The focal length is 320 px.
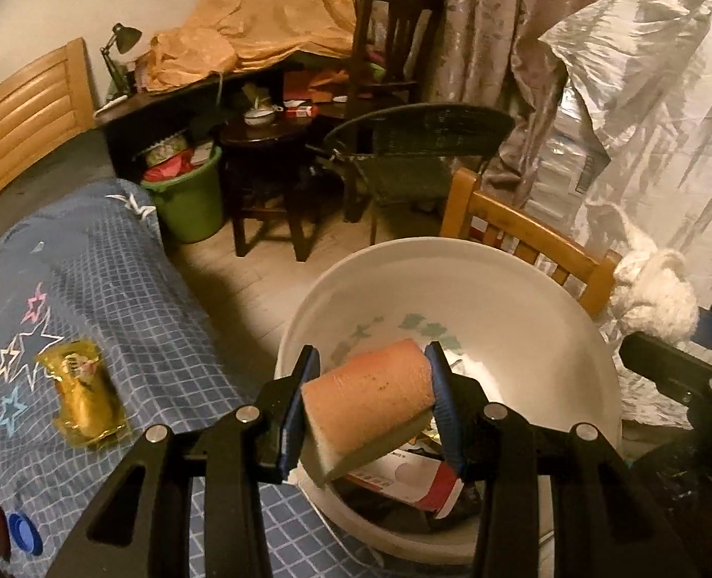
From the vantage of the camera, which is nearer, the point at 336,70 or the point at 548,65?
the point at 548,65

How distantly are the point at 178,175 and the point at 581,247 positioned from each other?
1.162 metres

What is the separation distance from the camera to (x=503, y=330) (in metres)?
0.304

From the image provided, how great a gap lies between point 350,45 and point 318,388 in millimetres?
1194

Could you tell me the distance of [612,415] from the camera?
0.159m

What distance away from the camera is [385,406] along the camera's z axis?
0.089m

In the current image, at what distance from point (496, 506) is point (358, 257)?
215mm

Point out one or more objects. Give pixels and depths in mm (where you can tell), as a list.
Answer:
- blue bedspread (130, 309): 261 mm
- white basin (564, 329): 231 mm
- green bucket (191, 197): 1007 mm
- blue cap (25, 534)
- gold wrapper (86, 396)

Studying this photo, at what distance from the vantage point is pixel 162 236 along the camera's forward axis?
1.101 metres

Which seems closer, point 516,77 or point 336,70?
point 516,77

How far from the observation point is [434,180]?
2.974ft

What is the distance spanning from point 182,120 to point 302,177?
0.551 m

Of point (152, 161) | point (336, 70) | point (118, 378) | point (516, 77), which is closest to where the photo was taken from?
point (118, 378)

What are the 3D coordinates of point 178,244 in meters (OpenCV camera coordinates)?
(-0.742, -0.180, 1.151)

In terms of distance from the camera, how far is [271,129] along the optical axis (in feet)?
2.684

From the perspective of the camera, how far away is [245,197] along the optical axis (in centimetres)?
113.2

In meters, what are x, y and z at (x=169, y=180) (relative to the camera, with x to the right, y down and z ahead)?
(-0.664, -0.376, 0.921)

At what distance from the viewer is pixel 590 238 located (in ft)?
1.174
